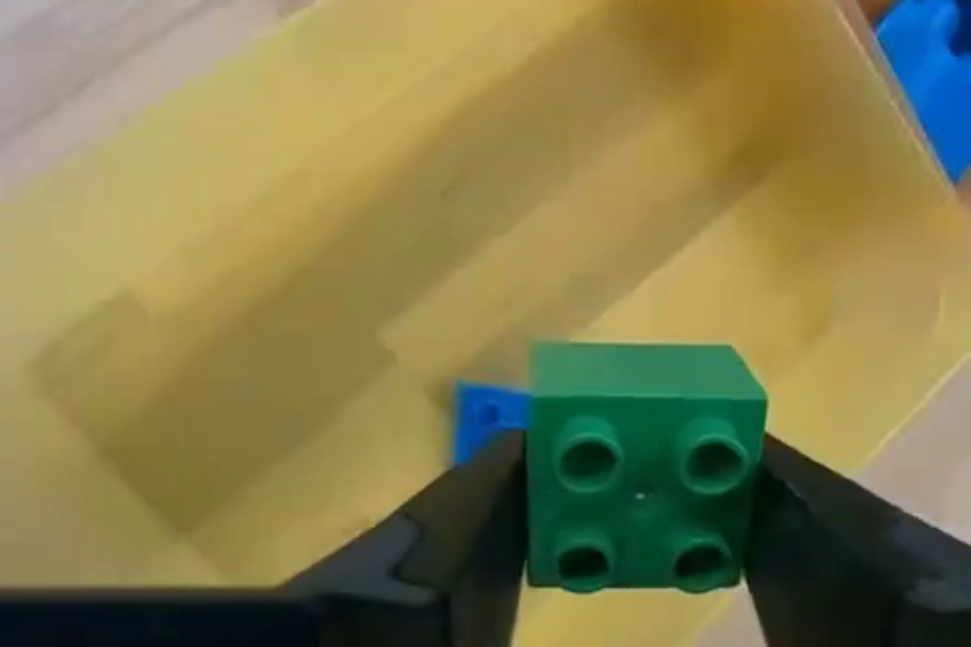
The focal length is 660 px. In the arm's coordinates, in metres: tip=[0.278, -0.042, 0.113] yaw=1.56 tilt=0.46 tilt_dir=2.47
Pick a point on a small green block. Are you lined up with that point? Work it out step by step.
Small green block: pixel (647, 412)
Spot straight below the gripper: (634, 461)
Error right in the image ≈ -0.006 m
Error up in the image ≈ 0.010 m
Image right, in the arm's axes = (cos(yaw), sin(yaw)) = (cos(1.56), sin(1.56)) = (0.011, 1.000)
Image up, in the arm's axes = (-sin(yaw), cos(yaw)) = (-1.000, 0.011)
Move = error right × image right + error up × image up = -0.006 × (0.011, 1.000) + 0.010 × (-1.000, 0.011) = (-0.010, -0.006) m
New position = tip + move = (0.278, -0.042) + (-0.010, -0.006) = (0.268, -0.048) m
Distance to move = √((-0.010)² + (-0.006)²) = 0.012 m
Lined up (within 0.02 m)? 0.012 < 0.02, so yes
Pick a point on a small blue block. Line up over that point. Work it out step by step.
Small blue block: pixel (491, 404)
Spot straight below the gripper: (634, 461)
Error right in the image ≈ -0.007 m
Error up in the image ≈ 0.002 m
Image right, in the arm's axes = (cos(yaw), sin(yaw)) = (cos(1.56), sin(1.56)) = (0.011, 1.000)
Image up, in the arm's axes = (-sin(yaw), cos(yaw)) = (-1.000, 0.011)
Move = error right × image right + error up × image up = -0.007 × (0.011, 1.000) + 0.002 × (-1.000, 0.011) = (-0.002, -0.007) m
New position = tip + move = (0.278, -0.042) + (-0.002, -0.007) = (0.276, -0.049) m
Distance to move = √((-0.002)² + (-0.007)²) = 0.007 m
Lined up already (within 0.02 m)? 0.007 < 0.02, so yes
